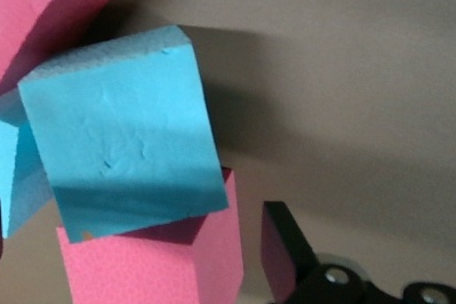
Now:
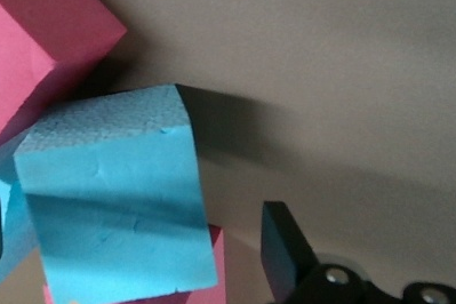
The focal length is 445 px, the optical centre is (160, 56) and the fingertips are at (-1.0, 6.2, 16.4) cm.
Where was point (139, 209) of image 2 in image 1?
[145, 132]
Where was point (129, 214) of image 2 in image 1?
[135, 138]
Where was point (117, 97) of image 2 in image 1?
[119, 39]
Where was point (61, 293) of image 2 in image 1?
[73, 222]
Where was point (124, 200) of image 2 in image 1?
[129, 124]
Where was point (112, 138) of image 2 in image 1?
[114, 62]
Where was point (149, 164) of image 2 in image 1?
[152, 85]
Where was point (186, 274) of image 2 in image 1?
[198, 199]
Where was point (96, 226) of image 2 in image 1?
[104, 152]
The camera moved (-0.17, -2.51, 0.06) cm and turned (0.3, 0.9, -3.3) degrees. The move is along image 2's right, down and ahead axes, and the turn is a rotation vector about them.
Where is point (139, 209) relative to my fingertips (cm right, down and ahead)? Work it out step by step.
Same point in image 1: (145, 132)
Lens distortion: small
Corrected for the turn = (145, 132) rotated by (-0.3, -0.9, 3.3) degrees = (134, 133)
Shift in y = 133 - 209 = -76 px
Pixels from centre = 133 - 56 = 77 px
Depth = (focal length * move down - pixels from centre * move ahead) / shift = (445 * (-2.51) - 77 * 0.06) / (-76) = (-1116.95 - 4.62) / (-76) = -1121.57 / (-76) = 14.8 cm
Right of the camera = (x - centre x) * depth / focal length = (139 - 160) * 14.8 / 445 = -0.7 cm
Down from the camera = (y - centre y) * depth / focal length = (209 - 56) * 14.8 / 445 = 5.1 cm
Offset = (right, down, depth) - fingertips = (-0.7, 5.1, 14.8) - (-1.0, 6.2, 16.4) = (0.3, -1.1, -1.6) cm
If I closed now, would that point be between the fingertips? maybe
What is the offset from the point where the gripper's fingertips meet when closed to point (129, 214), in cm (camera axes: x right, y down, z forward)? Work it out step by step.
Same point in image 1: (135, 138)
Lens distortion: small
Corrected for the turn = (135, 138) rotated by (-0.3, -0.9, 3.3) degrees = (123, 139)
Shift in y = 139 - 214 = -75 px
Pixels from centre = 139 - 56 = 83 px
Depth = (focal length * move down - pixels from centre * move ahead) / shift = (445 * (-2.51) - 83 * 0.06) / (-75) = (-1116.95 - 4.98) / (-75) = -1121.93 / (-75) = 15.0 cm
Right of the camera = (x - centre x) * depth / focal length = (129 - 160) * 15.0 / 445 = -1.0 cm
Down from the camera = (y - centre y) * depth / focal length = (214 - 56) * 15.0 / 445 = 5.3 cm
Offset = (right, down, depth) - fingertips = (-1.0, 5.3, 15.0) - (-1.0, 6.2, 16.4) = (0.0, -0.9, -1.4) cm
If I closed now, would that point be between the fingertips? maybe
